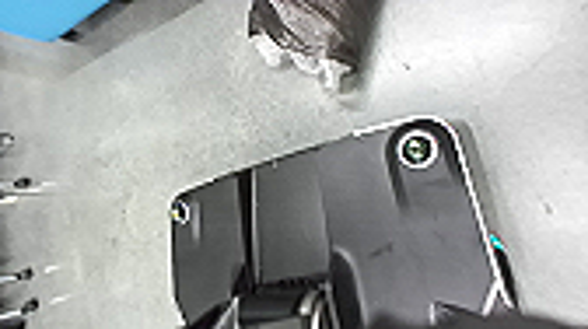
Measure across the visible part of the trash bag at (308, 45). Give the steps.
True span ≈ 28.9 cm
Opposite edges: (257, 45), (365, 45)
Span in pixels = 365 - 257 = 108 px
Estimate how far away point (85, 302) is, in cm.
152.3
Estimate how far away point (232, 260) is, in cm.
65.4
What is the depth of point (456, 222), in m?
0.44
